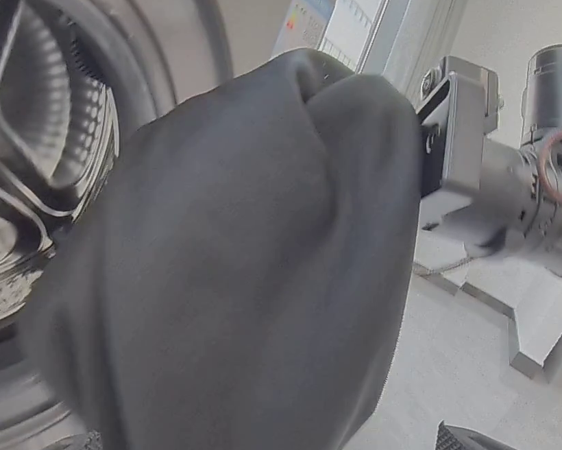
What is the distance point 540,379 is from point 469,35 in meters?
1.98

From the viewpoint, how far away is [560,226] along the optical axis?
0.499ft

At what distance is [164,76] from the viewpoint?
253 mm

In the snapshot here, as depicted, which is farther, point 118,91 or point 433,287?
point 433,287

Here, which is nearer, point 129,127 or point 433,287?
point 129,127

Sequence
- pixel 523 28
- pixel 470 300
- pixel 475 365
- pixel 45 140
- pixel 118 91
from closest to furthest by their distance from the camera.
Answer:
pixel 118 91
pixel 45 140
pixel 475 365
pixel 523 28
pixel 470 300

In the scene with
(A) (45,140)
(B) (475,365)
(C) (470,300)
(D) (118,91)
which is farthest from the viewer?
(C) (470,300)

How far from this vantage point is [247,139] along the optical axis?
134 millimetres

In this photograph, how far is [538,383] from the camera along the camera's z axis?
1.42m

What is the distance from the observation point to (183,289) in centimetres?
12.1

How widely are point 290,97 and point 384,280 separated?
0.263 feet

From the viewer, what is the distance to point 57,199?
19.76 inches

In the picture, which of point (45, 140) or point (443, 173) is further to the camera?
point (45, 140)

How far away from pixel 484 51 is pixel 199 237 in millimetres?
2410

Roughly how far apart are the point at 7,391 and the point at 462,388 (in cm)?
135.9

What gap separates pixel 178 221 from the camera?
124 millimetres

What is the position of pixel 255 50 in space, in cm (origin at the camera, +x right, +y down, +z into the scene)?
(-2.1, -15.3, 29.6)

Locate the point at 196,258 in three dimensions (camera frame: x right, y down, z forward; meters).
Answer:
(-0.030, 0.012, 0.123)

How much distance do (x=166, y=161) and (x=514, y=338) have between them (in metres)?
2.17

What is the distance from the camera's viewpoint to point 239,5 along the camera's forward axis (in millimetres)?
263

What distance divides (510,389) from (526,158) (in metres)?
1.56

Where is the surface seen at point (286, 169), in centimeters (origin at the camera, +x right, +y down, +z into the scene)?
(0.2, -2.1, 13.3)

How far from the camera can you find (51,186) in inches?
19.27
